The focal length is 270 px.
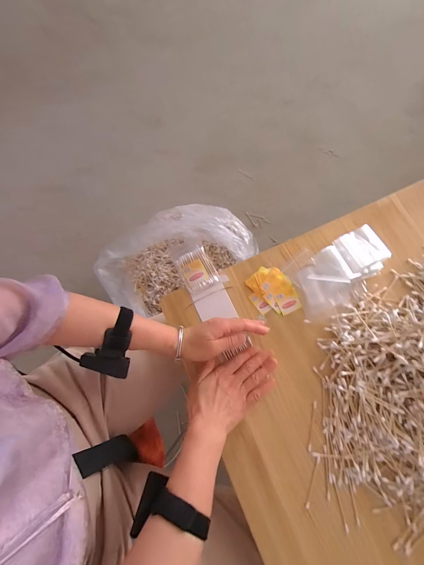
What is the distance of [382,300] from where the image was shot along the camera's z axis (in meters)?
0.46

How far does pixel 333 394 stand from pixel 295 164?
121.4 centimetres

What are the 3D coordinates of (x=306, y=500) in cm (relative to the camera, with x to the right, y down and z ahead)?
(13.1, 30.4, 37.7)

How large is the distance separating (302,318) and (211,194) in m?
1.10

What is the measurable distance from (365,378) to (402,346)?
0.07m

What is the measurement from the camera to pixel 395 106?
3.906 feet

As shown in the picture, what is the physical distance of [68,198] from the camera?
1.46m

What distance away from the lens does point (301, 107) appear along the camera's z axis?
3.936 feet

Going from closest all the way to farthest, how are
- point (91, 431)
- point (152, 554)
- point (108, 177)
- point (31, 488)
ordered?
point (31, 488) → point (152, 554) → point (91, 431) → point (108, 177)

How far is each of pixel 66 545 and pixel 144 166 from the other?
55.29 inches

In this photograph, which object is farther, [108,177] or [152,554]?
[108,177]

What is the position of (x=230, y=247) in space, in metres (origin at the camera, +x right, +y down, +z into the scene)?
(0.061, -0.112, 0.880)

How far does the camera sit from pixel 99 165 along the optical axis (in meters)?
1.36

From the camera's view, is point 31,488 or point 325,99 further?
point 325,99

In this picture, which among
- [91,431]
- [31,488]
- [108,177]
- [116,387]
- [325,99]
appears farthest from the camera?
[108,177]

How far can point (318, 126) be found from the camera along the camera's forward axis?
49.16 inches

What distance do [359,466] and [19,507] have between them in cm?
40.0

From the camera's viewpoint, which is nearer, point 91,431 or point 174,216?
point 91,431

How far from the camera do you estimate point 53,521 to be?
21.6 cm

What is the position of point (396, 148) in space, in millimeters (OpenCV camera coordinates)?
(830, -606, 1219)

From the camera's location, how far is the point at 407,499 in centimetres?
37.1

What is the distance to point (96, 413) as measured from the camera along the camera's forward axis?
0.41m

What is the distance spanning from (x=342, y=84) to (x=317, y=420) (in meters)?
1.36
